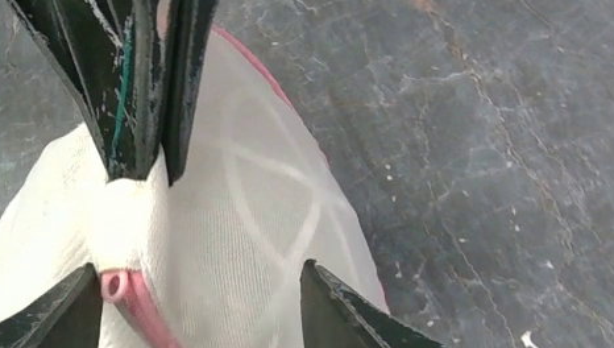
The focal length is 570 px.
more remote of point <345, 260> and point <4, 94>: point <4, 94>
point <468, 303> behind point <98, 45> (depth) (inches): 7.8
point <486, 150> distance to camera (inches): 14.7
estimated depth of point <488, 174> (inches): 14.5
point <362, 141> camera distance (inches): 14.7
